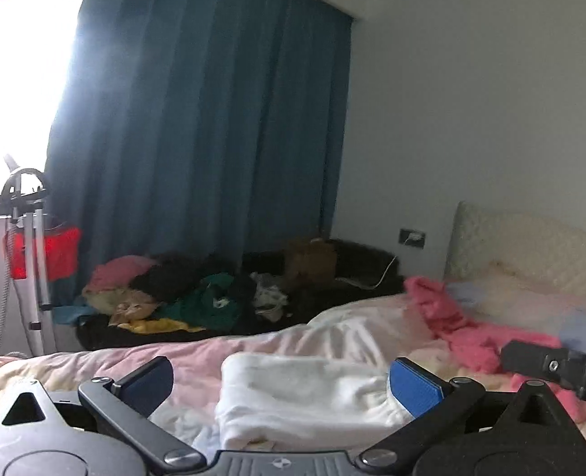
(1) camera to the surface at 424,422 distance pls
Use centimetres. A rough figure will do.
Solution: 7
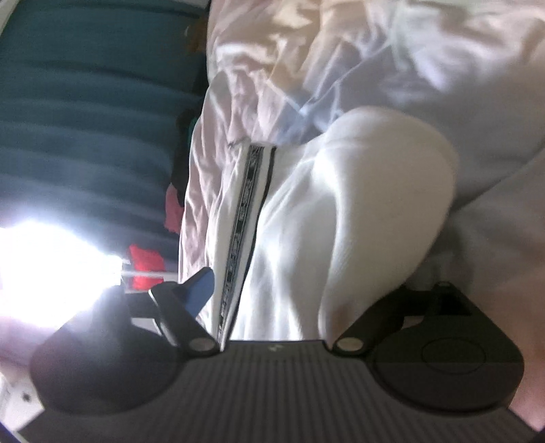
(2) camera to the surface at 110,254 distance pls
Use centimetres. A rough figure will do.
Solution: 140
